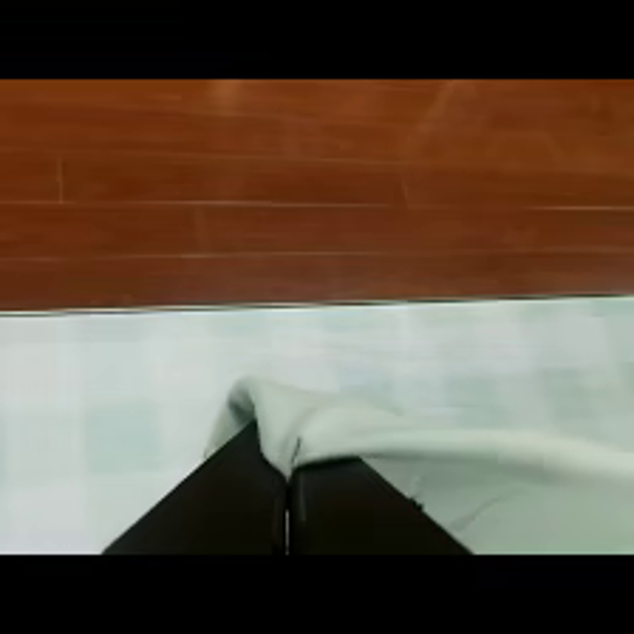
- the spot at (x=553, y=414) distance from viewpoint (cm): 47.1
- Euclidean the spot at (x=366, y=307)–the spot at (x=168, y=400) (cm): 15.1
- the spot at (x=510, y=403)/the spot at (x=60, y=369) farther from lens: spot at (x=510, y=403)
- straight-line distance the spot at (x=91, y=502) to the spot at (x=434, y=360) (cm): 23.5
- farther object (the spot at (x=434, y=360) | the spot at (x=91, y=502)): spot at (x=434, y=360)
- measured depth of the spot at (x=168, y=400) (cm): 38.1
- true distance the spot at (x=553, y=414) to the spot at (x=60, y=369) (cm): 32.5
